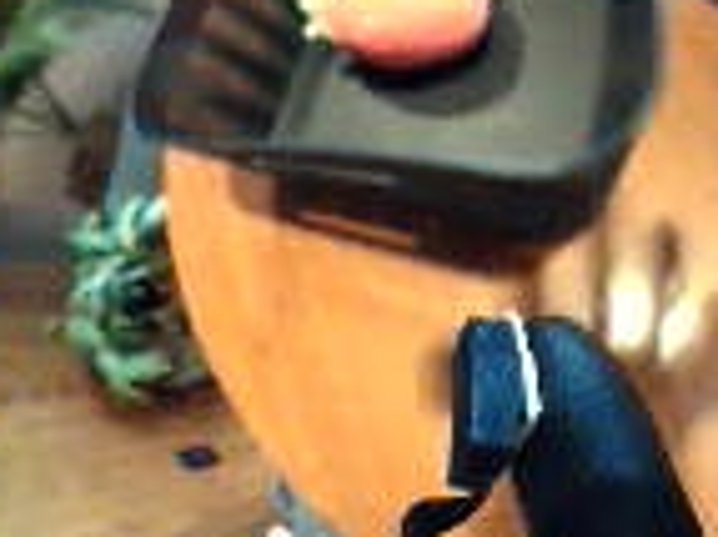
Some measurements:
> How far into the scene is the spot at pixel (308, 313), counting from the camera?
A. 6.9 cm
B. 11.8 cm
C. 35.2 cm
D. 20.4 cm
C
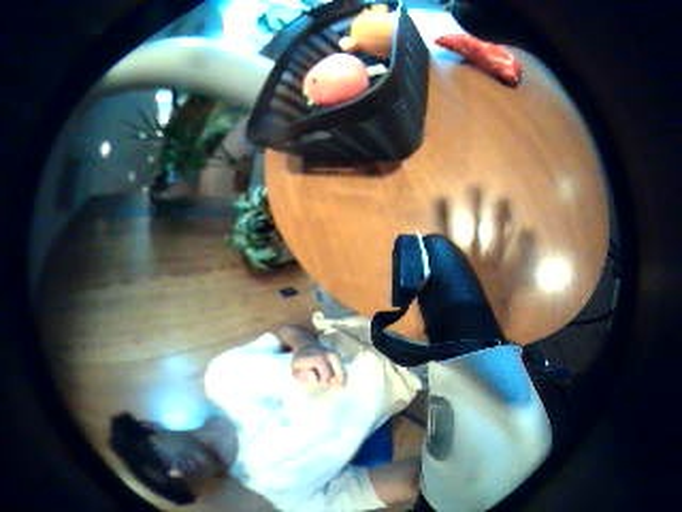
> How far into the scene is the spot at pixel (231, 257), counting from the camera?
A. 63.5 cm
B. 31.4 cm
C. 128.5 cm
C
